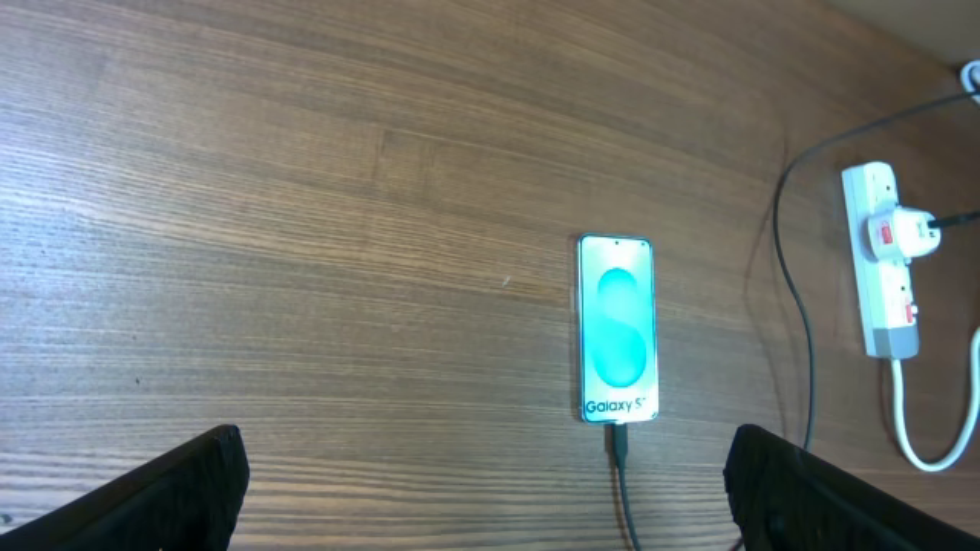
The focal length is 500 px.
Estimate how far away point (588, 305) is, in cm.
38.6
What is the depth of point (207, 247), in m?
0.298
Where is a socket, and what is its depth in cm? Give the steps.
Pixel: (890, 311)
Opposite edges: (868, 163), (895, 358)
Span in the image = √((895 − 868)² + (358 − 163)²) = 197 px
True span ≈ 20.3 cm
Depth = focal length × true span / span in the image = 500 × 20.3 / 197 = 51.5 cm
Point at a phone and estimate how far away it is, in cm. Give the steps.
Pixel: (617, 312)
Opposite edges: (615, 237), (620, 422)
Span in the image = √((620 − 615)² + (422 − 237)²) = 185 px
True span ≈ 14.5 cm
Depth = focal length × true span / span in the image = 500 × 14.5 / 185 = 39.2 cm
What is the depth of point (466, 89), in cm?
37.6
